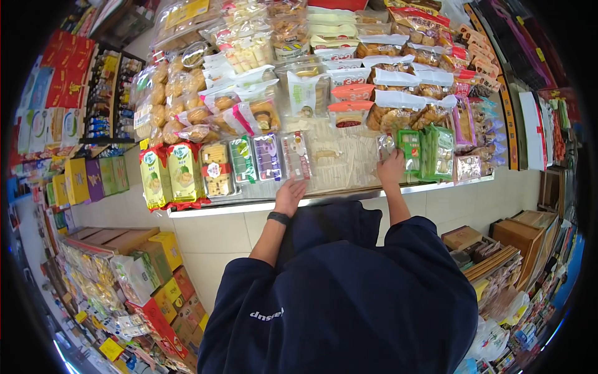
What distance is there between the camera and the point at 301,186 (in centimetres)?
65.7

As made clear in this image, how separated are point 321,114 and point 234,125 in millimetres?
304

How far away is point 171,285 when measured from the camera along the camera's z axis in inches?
53.72

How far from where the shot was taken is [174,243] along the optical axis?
157.9cm

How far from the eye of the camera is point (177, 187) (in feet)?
1.963

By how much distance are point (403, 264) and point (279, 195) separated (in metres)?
0.405

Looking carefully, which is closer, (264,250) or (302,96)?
(264,250)

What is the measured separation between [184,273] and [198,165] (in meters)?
1.620

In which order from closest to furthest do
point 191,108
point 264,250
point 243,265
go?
point 243,265 < point 264,250 < point 191,108

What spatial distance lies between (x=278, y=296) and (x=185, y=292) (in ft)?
6.094

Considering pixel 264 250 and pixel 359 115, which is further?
pixel 359 115

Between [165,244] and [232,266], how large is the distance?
1.513m

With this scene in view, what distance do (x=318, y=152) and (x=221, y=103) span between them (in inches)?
14.99

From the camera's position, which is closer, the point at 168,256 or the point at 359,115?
the point at 359,115

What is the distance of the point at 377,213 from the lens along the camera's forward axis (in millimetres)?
585

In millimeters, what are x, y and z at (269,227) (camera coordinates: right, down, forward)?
(-76, 97, 514)

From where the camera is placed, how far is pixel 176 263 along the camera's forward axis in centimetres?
152.0

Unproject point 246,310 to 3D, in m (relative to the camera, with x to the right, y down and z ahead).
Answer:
(-0.085, 0.199, 0.266)

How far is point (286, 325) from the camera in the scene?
21.5 centimetres

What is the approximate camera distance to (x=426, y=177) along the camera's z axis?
573 mm

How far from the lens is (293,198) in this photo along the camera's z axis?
60.9 cm

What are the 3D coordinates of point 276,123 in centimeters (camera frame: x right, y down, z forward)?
(-6.8, -23.2, 61.7)

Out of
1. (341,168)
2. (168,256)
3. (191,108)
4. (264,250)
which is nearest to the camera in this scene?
(264,250)
